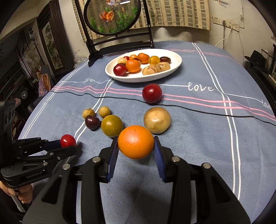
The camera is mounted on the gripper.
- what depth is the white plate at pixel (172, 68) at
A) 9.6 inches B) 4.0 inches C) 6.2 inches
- A
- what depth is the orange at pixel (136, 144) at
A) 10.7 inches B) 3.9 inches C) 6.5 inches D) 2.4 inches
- B
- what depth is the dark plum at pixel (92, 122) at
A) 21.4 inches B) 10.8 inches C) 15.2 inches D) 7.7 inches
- D
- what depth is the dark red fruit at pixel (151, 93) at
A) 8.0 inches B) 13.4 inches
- A
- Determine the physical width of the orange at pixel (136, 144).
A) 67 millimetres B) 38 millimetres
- B
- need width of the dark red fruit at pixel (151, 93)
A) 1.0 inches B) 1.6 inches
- B
